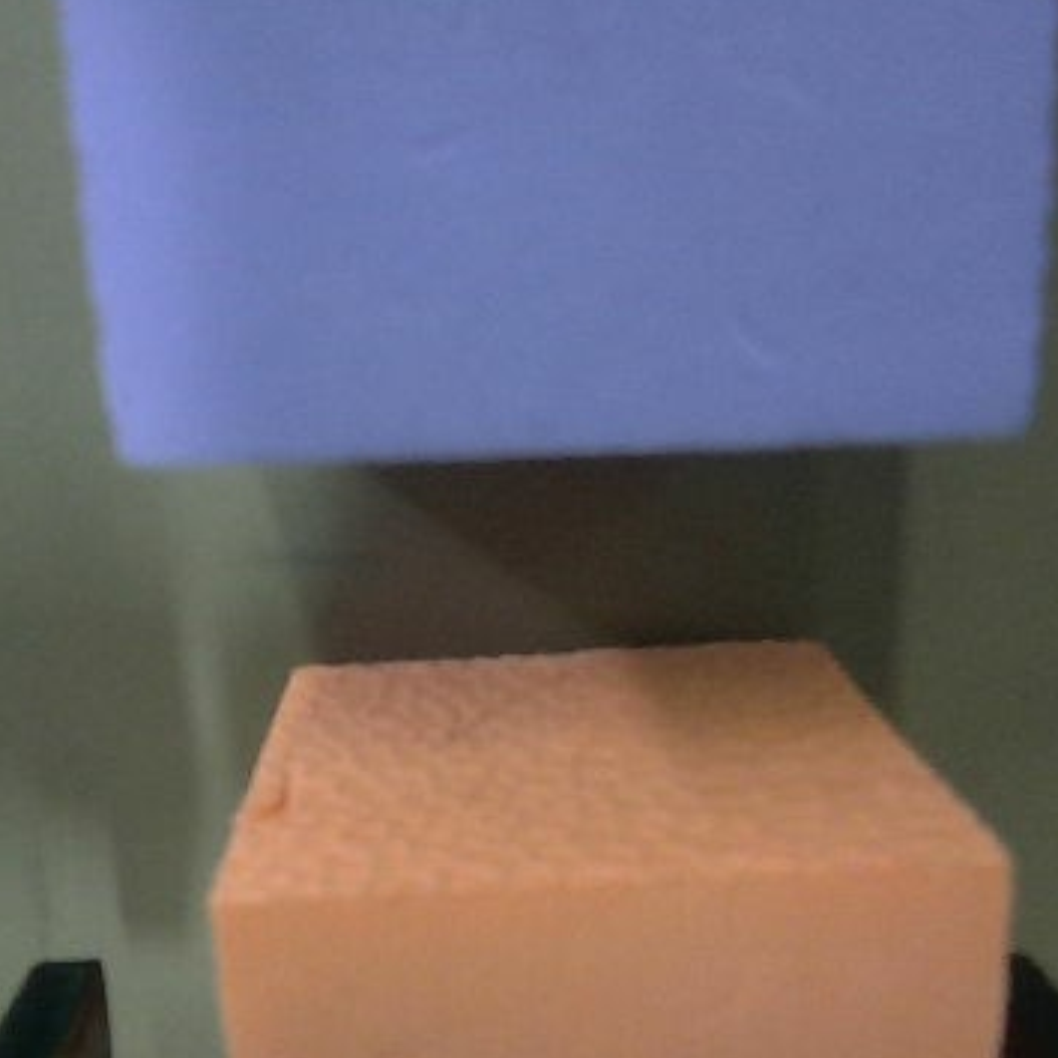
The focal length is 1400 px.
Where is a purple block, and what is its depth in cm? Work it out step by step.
Pixel: (569, 192)
Edges: (82, 200), (1050, 200)
Size in the image = 1050 − 82 = 968 px
Actual size ≈ 6.0 cm
Distance from the camera = focal length × actual size ÷ size in the image = 1400 × 6.0 ÷ 968 = 8.7 cm
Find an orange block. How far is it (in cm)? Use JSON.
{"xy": [611, 954], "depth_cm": 10.5}
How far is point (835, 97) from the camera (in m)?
0.084
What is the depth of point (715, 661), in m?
0.151
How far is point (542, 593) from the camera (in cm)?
15.7
